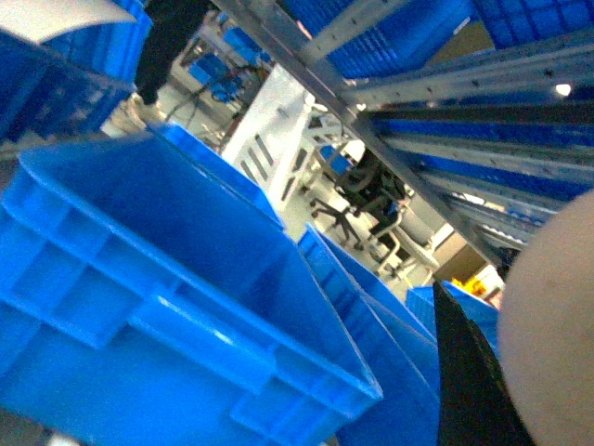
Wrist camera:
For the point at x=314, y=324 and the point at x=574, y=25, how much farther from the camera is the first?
I'd say 10.7 centimetres.

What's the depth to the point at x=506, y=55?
42.1 centimetres, roughly.

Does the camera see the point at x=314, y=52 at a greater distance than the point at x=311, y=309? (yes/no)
yes

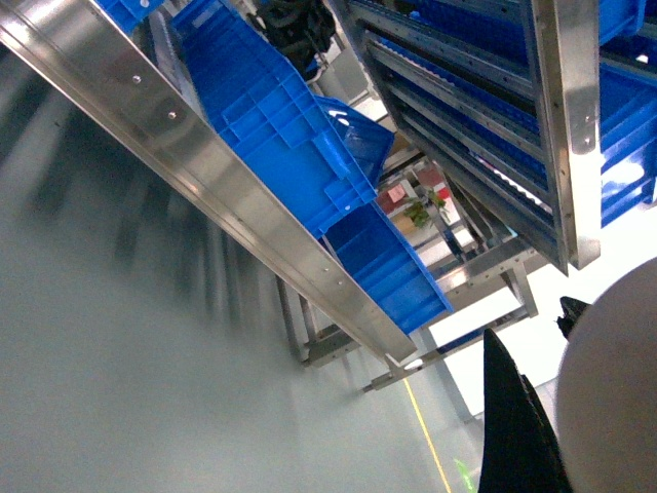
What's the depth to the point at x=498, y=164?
107.4 centimetres, roughly.

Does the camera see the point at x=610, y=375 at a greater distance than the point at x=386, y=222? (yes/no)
no

